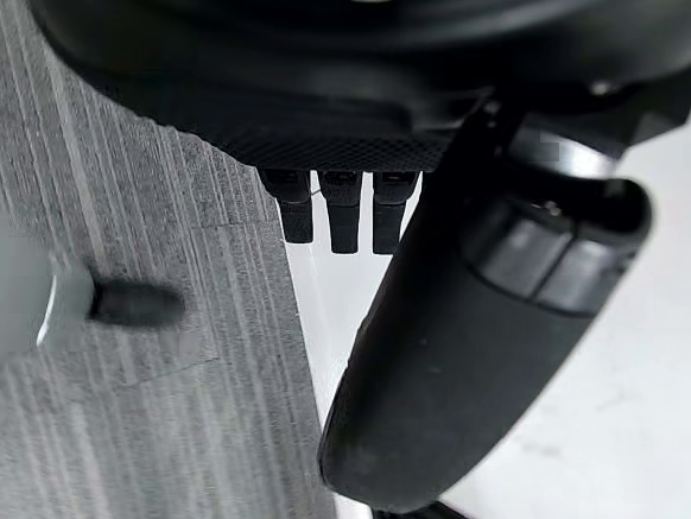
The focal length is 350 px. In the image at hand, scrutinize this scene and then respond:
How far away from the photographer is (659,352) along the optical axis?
0.667 feet

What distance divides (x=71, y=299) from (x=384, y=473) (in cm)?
27.8

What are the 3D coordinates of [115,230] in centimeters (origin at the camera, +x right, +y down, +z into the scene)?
(-33.1, -4.1, 53.5)

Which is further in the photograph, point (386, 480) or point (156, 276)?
point (156, 276)

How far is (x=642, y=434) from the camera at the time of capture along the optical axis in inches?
8.51

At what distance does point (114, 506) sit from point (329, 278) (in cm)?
44.3

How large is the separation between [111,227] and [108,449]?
315mm

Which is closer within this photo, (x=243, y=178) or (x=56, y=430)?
(x=56, y=430)

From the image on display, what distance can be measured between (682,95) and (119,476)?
67.8cm

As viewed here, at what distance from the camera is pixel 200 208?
0.594 meters

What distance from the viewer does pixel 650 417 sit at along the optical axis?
212 mm

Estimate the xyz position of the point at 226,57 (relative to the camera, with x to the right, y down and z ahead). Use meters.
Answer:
(-0.015, -0.026, 0.048)

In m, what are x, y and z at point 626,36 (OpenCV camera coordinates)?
(0.032, -0.026, 0.040)

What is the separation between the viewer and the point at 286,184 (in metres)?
0.123

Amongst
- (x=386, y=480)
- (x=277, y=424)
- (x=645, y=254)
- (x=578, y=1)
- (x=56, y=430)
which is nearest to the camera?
(x=578, y=1)

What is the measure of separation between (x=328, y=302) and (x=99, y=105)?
0.437 m

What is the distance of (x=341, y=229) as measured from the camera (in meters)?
0.173

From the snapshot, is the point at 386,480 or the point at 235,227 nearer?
the point at 386,480

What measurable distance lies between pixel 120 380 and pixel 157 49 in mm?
594

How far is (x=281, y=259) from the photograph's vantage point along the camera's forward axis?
0.658 metres

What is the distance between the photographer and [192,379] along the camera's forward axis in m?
0.565

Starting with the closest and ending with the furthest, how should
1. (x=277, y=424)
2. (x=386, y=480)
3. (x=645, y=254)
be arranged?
(x=386, y=480)
(x=645, y=254)
(x=277, y=424)

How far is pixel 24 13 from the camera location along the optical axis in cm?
50.5
